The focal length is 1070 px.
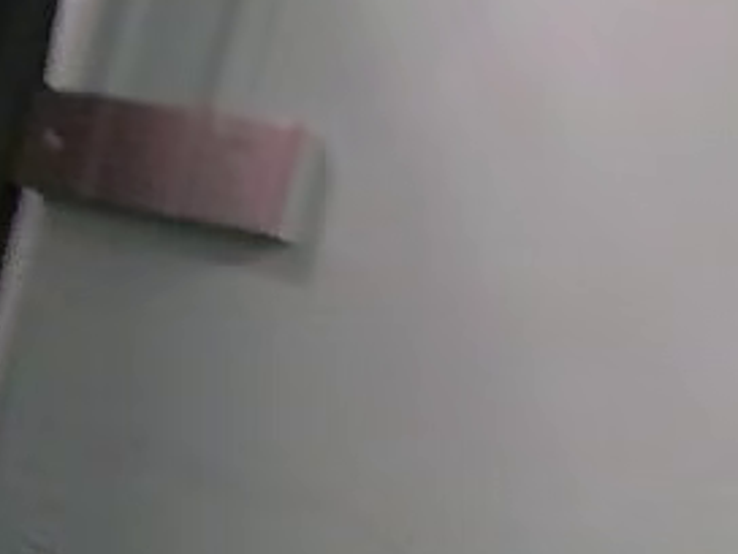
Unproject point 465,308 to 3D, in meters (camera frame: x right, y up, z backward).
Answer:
(0.070, -0.022, -0.768)

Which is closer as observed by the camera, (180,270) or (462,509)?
(462,509)

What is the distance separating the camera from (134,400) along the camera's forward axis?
0.885m

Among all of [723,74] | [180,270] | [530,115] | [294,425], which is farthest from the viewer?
[180,270]

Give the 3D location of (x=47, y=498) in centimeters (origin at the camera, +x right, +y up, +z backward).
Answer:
(-25.8, -17.8, -91.0)

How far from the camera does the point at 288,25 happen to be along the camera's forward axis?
0.864 m

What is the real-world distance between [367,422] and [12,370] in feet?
1.100

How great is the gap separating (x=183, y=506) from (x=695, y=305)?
421mm

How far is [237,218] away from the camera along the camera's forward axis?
0.815 metres

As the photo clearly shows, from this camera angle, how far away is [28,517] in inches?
36.08

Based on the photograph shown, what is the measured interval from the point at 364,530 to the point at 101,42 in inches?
18.72

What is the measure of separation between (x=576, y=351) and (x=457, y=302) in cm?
9.6

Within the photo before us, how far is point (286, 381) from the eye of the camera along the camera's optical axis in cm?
82.6

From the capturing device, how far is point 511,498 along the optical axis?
73.7 cm

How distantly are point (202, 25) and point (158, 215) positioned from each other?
0.162 metres

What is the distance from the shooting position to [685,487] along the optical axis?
26.99 inches

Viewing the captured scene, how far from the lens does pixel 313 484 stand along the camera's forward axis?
805mm

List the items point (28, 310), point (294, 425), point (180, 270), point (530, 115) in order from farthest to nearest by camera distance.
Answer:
point (28, 310), point (180, 270), point (294, 425), point (530, 115)

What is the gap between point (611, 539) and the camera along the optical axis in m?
0.703

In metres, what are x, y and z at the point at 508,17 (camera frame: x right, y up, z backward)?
(0.104, 0.192, -0.778)

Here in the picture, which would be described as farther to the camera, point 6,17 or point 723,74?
point 6,17

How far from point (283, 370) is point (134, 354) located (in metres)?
0.139

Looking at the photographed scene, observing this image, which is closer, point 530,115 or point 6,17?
point 530,115
